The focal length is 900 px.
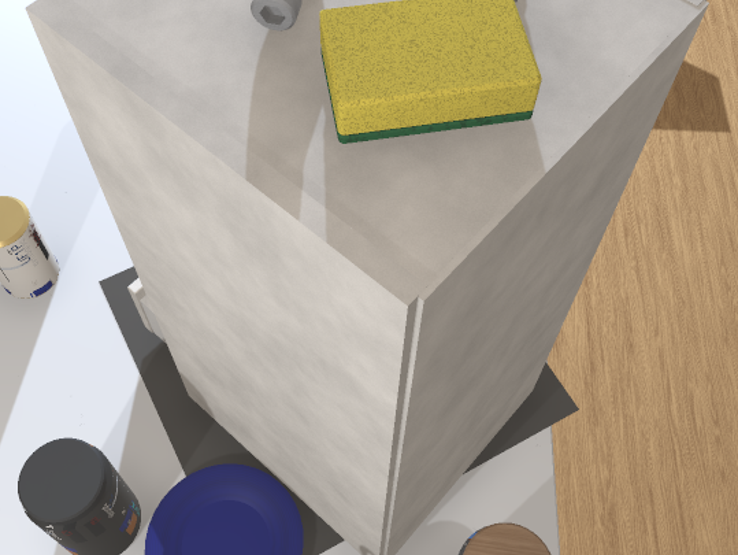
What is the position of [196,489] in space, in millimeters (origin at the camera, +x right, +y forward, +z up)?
(-176, 926, -216)

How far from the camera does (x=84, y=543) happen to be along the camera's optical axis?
829mm

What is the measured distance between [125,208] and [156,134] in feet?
0.543

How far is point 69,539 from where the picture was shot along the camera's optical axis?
31.90 inches

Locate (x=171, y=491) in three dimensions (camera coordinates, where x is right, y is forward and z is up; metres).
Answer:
(-0.200, 0.921, -0.216)

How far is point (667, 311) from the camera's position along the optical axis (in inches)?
75.44

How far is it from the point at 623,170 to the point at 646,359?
1.343 metres

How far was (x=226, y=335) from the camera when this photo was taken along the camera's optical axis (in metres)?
0.674

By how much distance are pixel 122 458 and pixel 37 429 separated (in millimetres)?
100

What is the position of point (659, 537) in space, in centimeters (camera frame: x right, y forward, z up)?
(53.6, 169.1, -47.9)

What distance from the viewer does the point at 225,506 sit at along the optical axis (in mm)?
926

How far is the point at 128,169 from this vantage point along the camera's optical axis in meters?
0.557

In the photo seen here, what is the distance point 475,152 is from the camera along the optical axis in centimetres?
44.2

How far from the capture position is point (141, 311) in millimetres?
963

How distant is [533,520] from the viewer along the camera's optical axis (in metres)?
0.930
